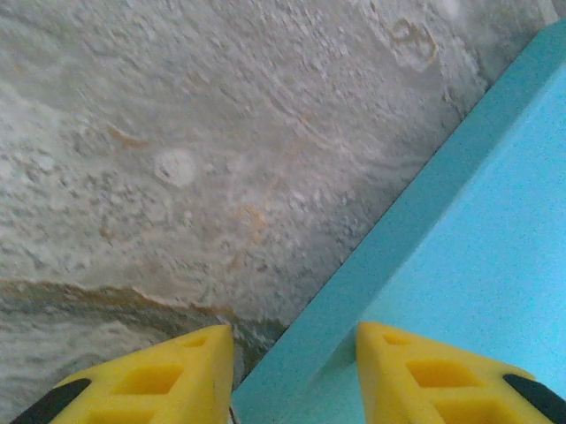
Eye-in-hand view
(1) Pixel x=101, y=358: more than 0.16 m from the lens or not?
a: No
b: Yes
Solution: a
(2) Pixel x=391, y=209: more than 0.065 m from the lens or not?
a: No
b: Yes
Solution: b
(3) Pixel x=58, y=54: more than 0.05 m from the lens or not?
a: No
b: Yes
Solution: b
